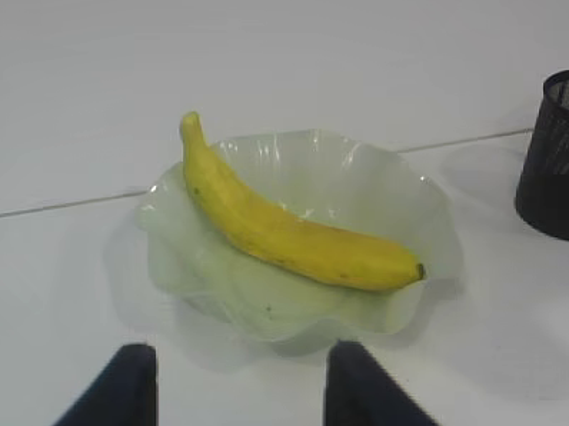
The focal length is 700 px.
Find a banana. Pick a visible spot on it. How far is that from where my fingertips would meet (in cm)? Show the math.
Where the fingertips would meet: at (241, 392), depth ≈ 12.0 cm
Banana: at (326, 253), depth ≈ 48.2 cm
Forward = object depth − fingertip depth = 48.2 − 12.0 = 36.2 cm
Right of the fingertips ≈ 6.6 cm
Down from the fingertips ≈ 0.0 cm
Straight-line distance = √(forward² + right² + down²) = √(36.2² + 6.6² + 0.0²) = 36.8 cm
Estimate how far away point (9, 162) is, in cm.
64.5
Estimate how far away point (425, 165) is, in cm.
61.8
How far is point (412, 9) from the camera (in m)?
0.874
